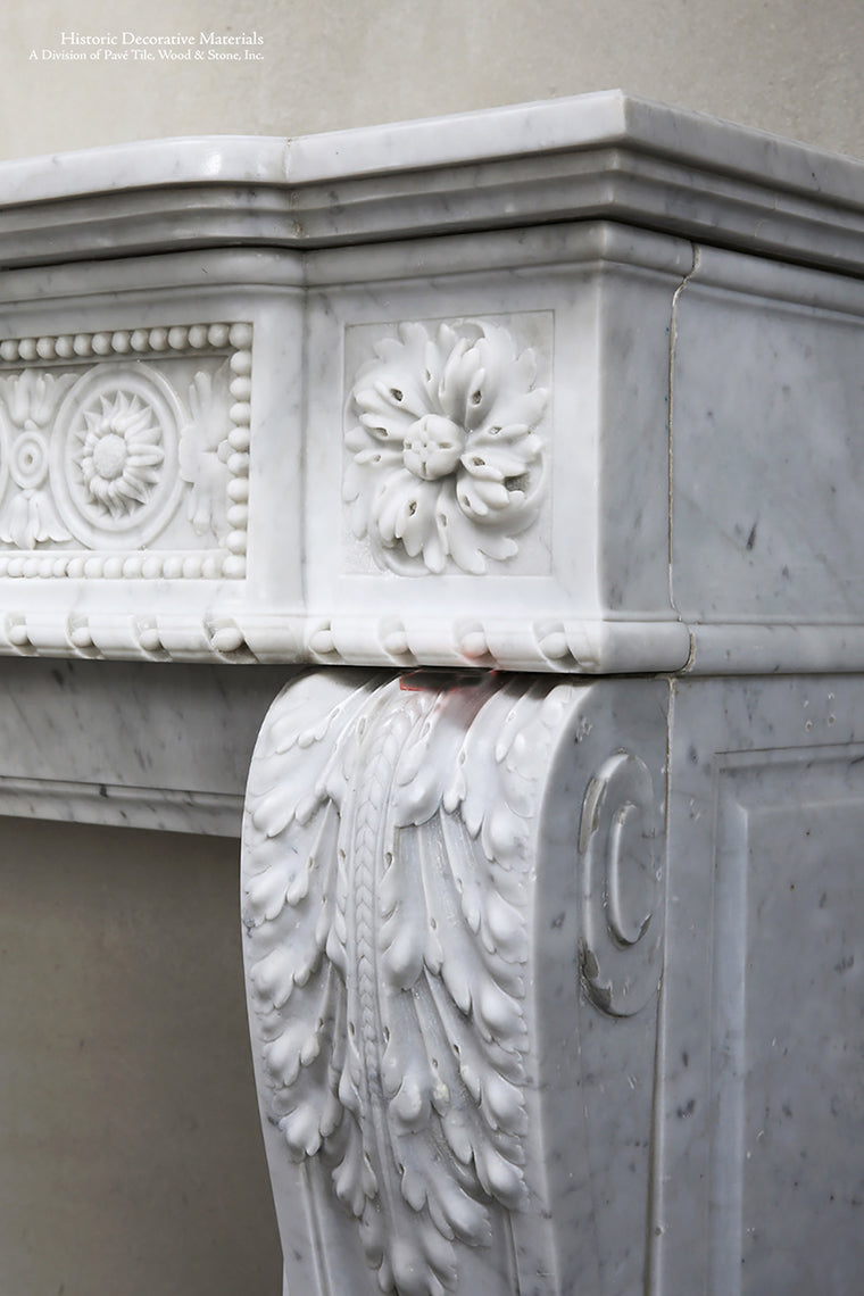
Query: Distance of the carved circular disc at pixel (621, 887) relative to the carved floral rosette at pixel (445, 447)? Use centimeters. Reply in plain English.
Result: That's roughly 21 cm.
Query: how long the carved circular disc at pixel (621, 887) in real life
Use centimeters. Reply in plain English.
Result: 11 cm.
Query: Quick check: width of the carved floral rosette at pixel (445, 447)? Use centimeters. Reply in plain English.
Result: My estimate is 11 cm.
